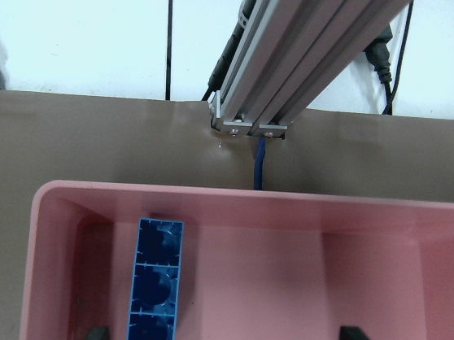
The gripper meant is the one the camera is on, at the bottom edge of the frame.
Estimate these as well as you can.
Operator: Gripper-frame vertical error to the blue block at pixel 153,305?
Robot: 3.0 cm down
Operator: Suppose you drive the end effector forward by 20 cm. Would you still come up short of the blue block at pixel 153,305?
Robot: no
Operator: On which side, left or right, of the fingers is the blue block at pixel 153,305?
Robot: left
